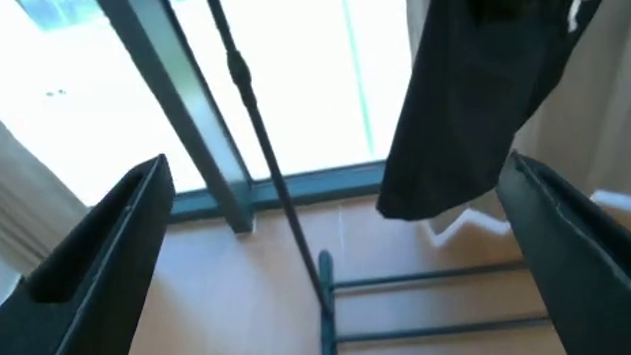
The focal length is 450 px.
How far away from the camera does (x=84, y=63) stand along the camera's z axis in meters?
1.181

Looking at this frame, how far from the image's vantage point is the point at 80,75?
3.981 feet

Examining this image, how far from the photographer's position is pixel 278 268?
1448mm

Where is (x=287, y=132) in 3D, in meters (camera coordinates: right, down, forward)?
(-0.094, -0.147, 1.469)

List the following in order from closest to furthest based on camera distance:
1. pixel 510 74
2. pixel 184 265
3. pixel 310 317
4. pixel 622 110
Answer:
pixel 510 74 → pixel 622 110 → pixel 310 317 → pixel 184 265

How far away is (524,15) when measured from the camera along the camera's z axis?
53.7 cm

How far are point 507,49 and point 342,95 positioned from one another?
821 millimetres

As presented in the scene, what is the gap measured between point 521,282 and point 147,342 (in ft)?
3.692

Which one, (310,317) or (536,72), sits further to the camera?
(310,317)

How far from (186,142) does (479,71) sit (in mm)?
872

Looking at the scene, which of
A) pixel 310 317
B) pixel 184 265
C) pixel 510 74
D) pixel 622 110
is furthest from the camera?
pixel 184 265

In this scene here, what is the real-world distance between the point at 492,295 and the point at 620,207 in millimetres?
486

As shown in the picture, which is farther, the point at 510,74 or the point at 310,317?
the point at 310,317

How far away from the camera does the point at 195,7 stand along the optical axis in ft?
3.691

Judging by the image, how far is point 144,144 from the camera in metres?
1.448

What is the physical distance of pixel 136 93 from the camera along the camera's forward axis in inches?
50.26

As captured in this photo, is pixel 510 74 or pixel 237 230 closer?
pixel 510 74

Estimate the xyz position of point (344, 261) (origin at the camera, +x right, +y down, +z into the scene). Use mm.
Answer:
(90, 267, 1411)

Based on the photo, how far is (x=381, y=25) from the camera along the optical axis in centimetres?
117.9

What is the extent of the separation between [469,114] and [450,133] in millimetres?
38

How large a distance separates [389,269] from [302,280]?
27.3cm

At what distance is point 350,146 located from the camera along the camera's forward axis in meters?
1.531

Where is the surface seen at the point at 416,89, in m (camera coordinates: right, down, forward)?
(0.112, -0.099, 0.504)
